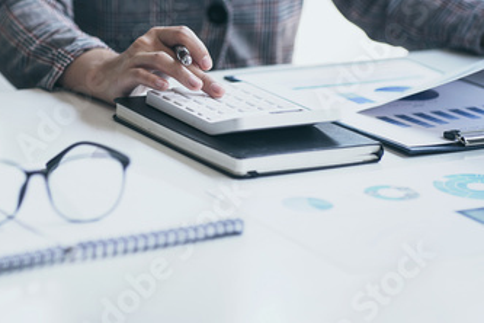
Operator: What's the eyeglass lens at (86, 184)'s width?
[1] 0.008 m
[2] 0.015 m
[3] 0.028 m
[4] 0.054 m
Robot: 4
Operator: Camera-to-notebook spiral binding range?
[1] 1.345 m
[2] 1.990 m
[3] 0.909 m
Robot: 3
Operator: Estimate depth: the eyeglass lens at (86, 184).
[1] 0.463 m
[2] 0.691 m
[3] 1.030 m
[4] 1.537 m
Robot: 3
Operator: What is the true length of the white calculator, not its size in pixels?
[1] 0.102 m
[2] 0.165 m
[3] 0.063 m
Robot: 2
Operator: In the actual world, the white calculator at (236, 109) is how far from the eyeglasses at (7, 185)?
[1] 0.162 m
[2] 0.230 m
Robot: 2
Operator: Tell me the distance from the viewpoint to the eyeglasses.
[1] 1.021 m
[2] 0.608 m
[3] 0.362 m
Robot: 1
